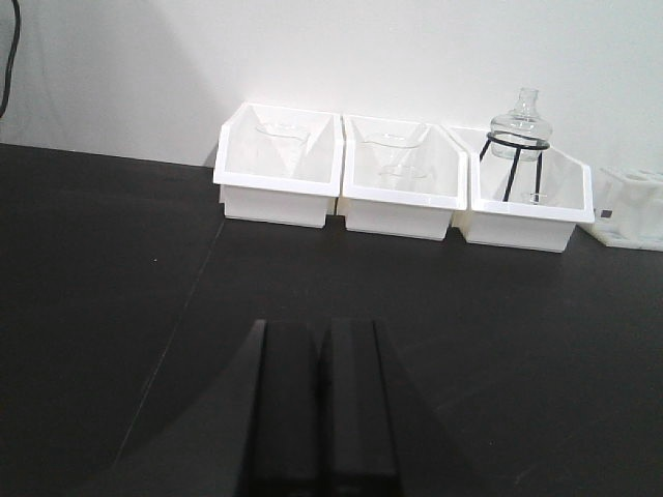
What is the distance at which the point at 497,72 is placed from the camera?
0.792 meters

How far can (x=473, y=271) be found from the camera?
0.598 metres

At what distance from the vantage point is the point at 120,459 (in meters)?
0.306

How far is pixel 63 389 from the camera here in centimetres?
35.4

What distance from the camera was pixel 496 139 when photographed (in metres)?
0.683

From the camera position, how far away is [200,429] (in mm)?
77

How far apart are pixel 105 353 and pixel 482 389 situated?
291 mm

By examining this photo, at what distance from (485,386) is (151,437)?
0.822 ft

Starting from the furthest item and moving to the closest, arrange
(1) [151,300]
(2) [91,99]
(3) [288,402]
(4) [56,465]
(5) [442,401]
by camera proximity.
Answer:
(2) [91,99]
(1) [151,300]
(5) [442,401]
(4) [56,465]
(3) [288,402]

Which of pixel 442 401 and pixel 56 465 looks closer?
pixel 56 465

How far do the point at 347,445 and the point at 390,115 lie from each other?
30.79 inches

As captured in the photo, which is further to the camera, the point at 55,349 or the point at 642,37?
the point at 642,37

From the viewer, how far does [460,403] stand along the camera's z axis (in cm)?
38.7

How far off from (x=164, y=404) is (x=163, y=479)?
31.2 centimetres

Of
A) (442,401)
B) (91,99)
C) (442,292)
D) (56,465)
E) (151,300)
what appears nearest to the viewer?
(56,465)

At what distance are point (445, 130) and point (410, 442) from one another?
29.96 inches

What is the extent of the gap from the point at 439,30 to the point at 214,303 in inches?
21.30

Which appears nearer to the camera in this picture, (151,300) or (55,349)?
(55,349)

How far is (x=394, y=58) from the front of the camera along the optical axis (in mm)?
782

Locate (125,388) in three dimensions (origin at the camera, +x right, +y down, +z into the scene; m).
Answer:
(-0.134, 0.112, 0.360)

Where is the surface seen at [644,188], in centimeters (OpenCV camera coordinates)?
(44.8, -5.4, 71.3)

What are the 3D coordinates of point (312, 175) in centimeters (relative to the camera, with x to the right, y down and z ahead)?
(-0.9, -7.0, 68.1)

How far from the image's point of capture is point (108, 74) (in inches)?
31.11
